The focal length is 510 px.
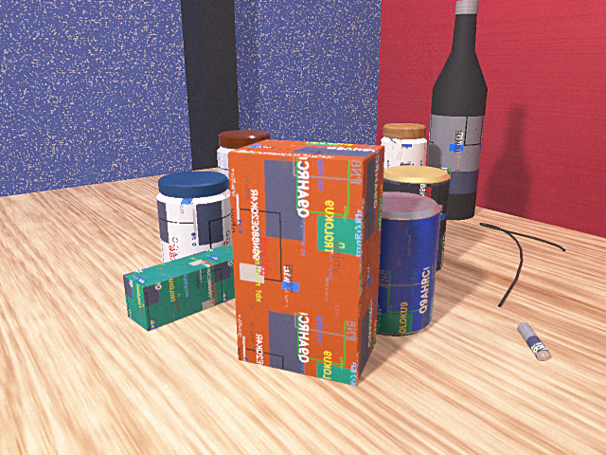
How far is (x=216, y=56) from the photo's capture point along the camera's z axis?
2185 mm

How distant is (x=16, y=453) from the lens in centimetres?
30.3

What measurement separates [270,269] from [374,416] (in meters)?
0.121

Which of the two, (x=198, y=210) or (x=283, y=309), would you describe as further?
(x=198, y=210)

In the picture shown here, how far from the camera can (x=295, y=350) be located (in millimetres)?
374

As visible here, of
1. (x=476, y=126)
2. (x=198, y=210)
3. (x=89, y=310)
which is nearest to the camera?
(x=89, y=310)

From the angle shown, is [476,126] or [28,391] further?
[476,126]

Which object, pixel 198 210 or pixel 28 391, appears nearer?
pixel 28 391

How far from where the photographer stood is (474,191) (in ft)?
2.453

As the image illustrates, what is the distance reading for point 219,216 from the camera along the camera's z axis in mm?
553

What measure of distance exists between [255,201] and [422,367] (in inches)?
7.10

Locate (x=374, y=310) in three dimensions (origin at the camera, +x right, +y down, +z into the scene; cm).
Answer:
(5.6, 6.5, 39.8)

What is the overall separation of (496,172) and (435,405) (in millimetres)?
917

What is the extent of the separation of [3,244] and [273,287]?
0.469 meters

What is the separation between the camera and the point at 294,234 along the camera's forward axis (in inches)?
13.62

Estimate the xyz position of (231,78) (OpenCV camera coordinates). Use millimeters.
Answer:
(-318, -664, 2253)

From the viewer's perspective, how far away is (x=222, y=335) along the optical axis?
1.425 feet

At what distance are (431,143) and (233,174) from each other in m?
0.466

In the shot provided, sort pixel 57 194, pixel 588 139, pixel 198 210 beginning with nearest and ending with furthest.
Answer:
pixel 198 210, pixel 57 194, pixel 588 139

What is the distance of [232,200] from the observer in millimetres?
356

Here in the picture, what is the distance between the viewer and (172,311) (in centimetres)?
45.3

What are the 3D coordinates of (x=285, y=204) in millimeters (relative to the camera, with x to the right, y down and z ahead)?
(-12, -16, 342)

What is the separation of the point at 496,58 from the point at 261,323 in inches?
37.80
